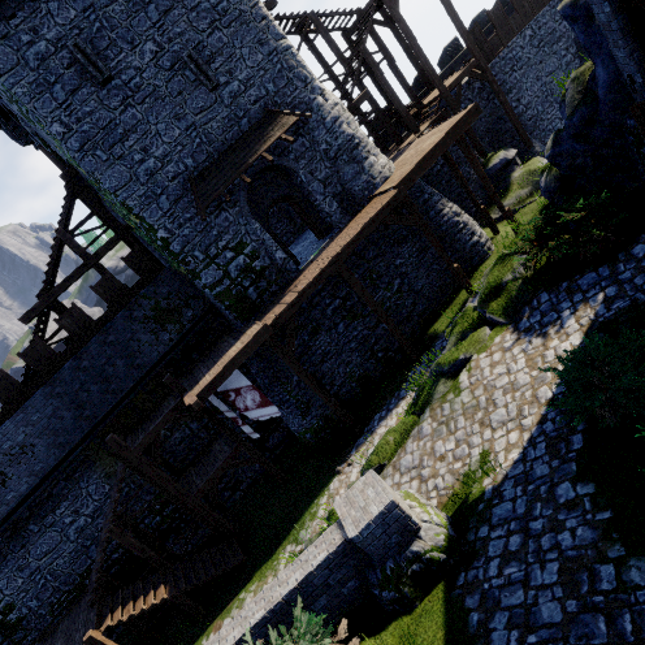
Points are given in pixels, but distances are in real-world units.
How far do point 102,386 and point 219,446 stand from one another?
18.8 feet

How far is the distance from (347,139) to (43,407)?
17.3 m

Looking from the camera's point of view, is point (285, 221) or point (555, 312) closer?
point (555, 312)

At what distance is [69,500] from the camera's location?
17.0 meters

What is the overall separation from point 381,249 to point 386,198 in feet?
9.51

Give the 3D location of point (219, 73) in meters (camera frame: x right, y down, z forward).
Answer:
(-4.19, -9.79, 17.22)

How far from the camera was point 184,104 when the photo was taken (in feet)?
54.9

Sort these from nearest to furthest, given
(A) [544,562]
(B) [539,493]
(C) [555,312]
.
1. (A) [544,562]
2. (B) [539,493]
3. (C) [555,312]

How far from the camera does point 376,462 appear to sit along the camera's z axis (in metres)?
11.9

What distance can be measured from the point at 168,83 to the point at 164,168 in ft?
10.3

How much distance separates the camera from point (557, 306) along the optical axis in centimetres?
1073

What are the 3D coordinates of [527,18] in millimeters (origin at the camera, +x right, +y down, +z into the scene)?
(12048, -17898, 27409)

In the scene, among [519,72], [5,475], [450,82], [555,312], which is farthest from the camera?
[519,72]

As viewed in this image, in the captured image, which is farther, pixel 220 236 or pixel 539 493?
pixel 220 236

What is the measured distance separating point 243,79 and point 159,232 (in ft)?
23.2

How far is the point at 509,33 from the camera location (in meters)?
27.0

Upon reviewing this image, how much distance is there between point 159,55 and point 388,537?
59.9 feet

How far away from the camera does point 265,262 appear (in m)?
18.2

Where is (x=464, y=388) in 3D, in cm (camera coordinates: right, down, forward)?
(372, 179, 1115)

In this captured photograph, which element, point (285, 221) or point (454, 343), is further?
point (285, 221)

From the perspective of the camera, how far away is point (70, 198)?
18432 millimetres

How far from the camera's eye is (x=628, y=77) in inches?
377

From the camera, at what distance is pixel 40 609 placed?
16310 mm
